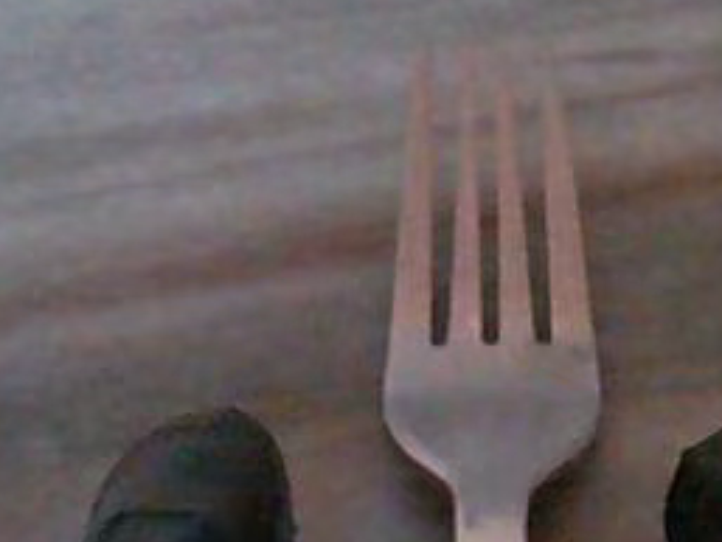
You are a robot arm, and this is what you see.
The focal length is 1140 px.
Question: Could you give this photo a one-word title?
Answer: Fork

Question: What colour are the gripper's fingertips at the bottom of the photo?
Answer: Black or very dark grey

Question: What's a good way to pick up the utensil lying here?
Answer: Grip it across the narrow neck or handle, keeping clear of the pointed ends.

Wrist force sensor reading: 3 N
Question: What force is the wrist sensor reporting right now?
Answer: 3 N

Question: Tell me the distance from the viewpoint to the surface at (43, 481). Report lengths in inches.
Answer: roughly 5 inches

